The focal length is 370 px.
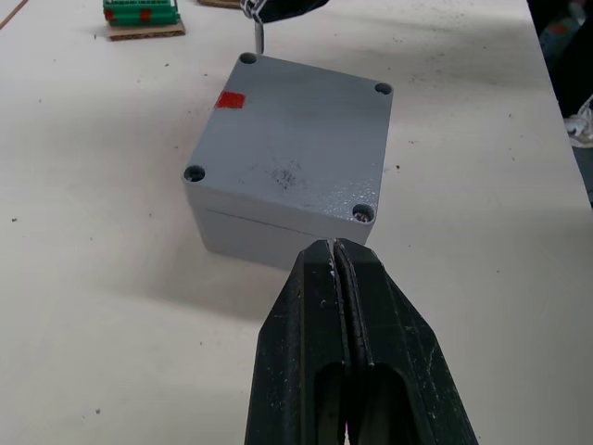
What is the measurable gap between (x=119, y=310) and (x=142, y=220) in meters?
0.04

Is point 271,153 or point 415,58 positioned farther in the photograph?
point 415,58

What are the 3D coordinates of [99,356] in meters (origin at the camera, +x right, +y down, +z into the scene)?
(-0.080, 0.055, 0.145)

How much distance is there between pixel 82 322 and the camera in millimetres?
151

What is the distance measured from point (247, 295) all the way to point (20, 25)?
255mm

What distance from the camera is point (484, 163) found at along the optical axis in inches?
8.22

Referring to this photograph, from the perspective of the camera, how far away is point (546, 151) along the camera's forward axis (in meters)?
0.22

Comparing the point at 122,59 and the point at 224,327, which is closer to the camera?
the point at 224,327

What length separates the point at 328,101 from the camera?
0.15m

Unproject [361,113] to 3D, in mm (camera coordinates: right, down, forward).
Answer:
(27, -45, 150)

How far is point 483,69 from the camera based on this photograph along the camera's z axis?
0.840 ft

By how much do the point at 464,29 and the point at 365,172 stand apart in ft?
0.73

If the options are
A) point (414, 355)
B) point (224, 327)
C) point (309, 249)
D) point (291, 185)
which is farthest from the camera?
point (224, 327)

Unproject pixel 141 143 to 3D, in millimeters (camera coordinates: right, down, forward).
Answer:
(-87, -43, 200)

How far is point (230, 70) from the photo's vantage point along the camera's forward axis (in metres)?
0.23

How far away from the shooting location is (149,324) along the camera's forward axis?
15.2 cm

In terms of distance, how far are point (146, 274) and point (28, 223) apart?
0.07 meters

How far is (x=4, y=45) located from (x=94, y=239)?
0.564 feet

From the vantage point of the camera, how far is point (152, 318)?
153 millimetres

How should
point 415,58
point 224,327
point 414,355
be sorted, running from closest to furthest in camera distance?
point 414,355, point 224,327, point 415,58

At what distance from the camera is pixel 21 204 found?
177 millimetres

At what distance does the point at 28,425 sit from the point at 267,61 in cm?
17.4

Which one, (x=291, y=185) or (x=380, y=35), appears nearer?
(x=291, y=185)
